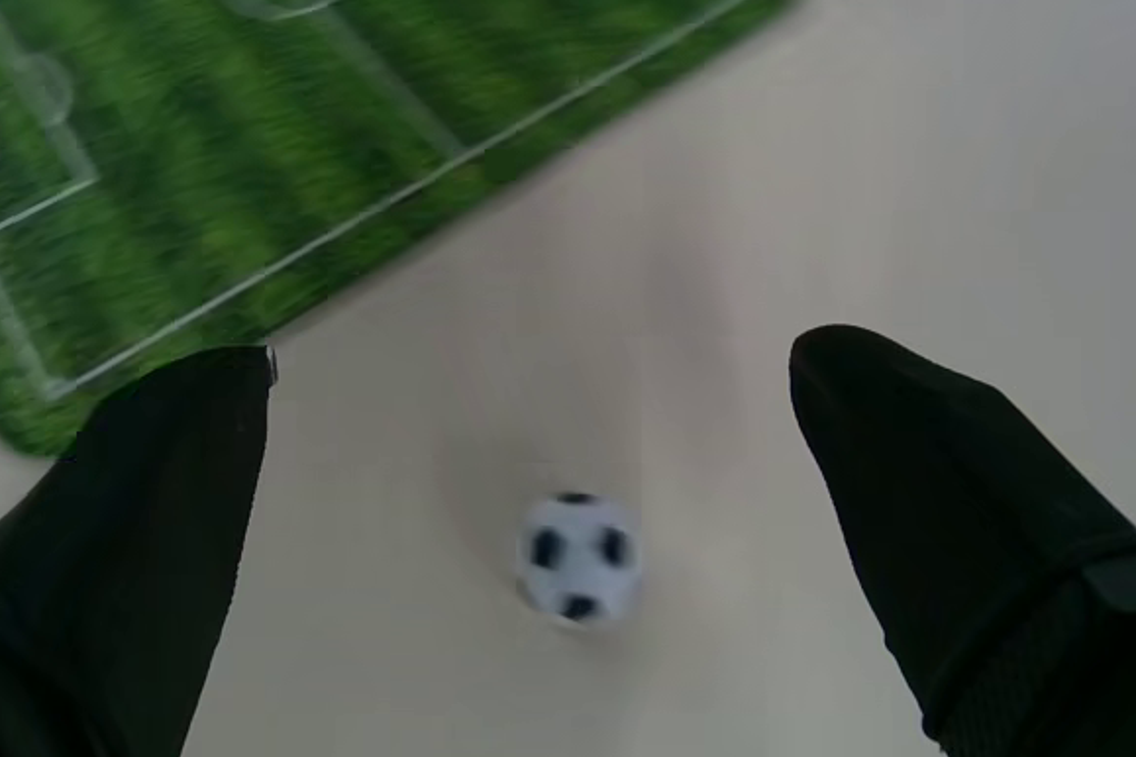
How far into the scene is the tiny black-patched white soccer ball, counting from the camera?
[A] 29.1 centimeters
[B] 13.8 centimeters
B

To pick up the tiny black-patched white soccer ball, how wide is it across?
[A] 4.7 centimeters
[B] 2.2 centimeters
B

